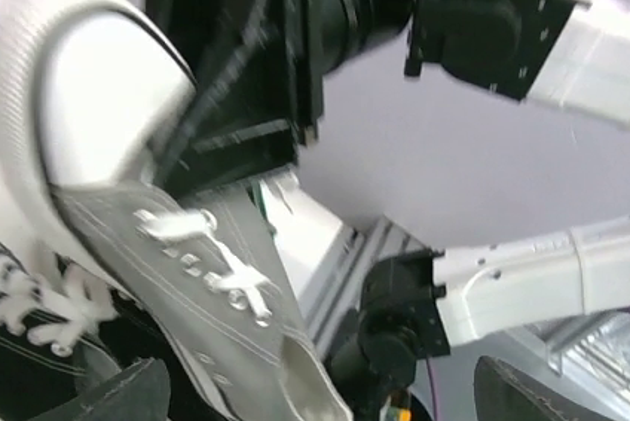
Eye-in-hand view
**Taking the black shoe at (5, 342) as the fixed target, in which direction, right or left, must the grey shoe at (199, 264) travel within the frame?**
Left.

**To reach where the grey shoe at (199, 264) sits, must the black shoe at (5, 342) move closer to the camera or farther from the camera?**
Closer.

**Say whether the black shoe at (5, 342) appears up or down from the grey shoe at (199, 264) in the image.**
Down.

